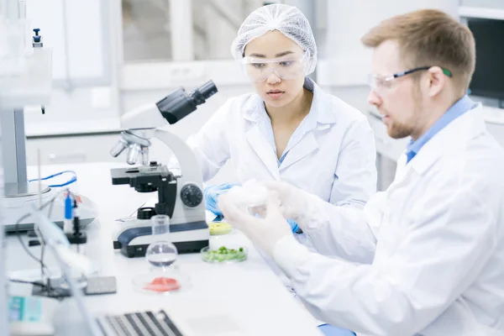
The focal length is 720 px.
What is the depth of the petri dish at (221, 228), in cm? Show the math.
Endpoints: (208, 229), (231, 227)
Real size: about 6.5 cm
Size in pixels = sqrt((231 - 208)^2 + (229 - 227)^2) = 23 px
Distance = focal length * real size / size in pixels = 720 * 6.5 / 23 = 203.5 cm
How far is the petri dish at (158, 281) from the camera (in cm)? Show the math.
Endpoints: (132, 283), (190, 280)
Real size: about 13.2 cm
Size in pixels = sqrt((190 - 132)^2 + (283 - 280)^2) = 58 px
Distance = focal length * real size / size in pixels = 720 * 13.2 / 58 = 163.9 cm
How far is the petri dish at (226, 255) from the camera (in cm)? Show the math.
Endpoints: (201, 255), (247, 253)
Real size: about 11.4 cm
Size in pixels = sqrt((247 - 201)^2 + (255 - 253)^2) = 46 px
Distance = focal length * real size / size in pixels = 720 * 11.4 / 46 = 178.4 cm
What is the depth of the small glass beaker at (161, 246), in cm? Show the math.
Endpoints: (165, 214), (162, 270)
Real size: about 13.8 cm
Size in pixels = sqrt((165 - 162)^2 + (270 - 214)^2) = 56 px
Distance = focal length * real size / size in pixels = 720 * 13.8 / 56 = 177.4 cm
